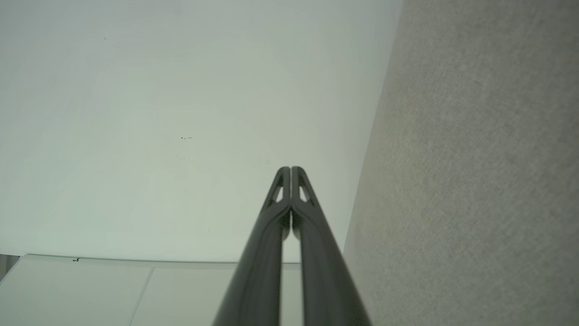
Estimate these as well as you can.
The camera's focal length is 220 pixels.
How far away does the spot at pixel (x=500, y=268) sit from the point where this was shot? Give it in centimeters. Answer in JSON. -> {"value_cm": 14.6}
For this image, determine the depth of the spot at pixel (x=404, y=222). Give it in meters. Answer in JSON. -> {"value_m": 0.271}
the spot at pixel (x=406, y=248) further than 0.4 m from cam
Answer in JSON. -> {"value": false}
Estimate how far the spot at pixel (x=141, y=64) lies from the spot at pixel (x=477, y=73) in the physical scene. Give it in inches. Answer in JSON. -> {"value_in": 27.2}
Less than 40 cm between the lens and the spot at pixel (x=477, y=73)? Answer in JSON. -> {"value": true}
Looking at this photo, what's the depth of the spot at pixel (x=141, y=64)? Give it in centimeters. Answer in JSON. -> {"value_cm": 56.5}
